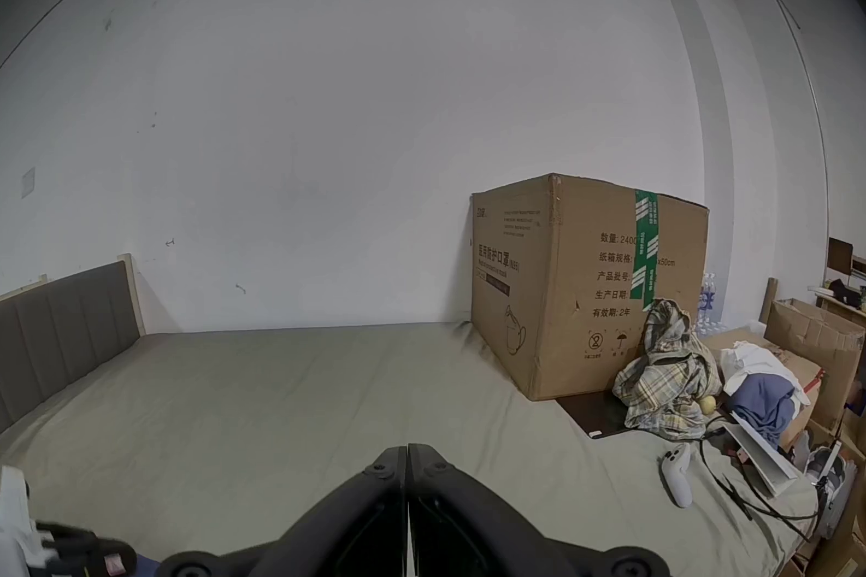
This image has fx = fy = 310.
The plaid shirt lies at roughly 48.8 cm from the camera.
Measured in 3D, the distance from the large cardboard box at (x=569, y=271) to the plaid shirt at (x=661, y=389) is 32.0 cm.
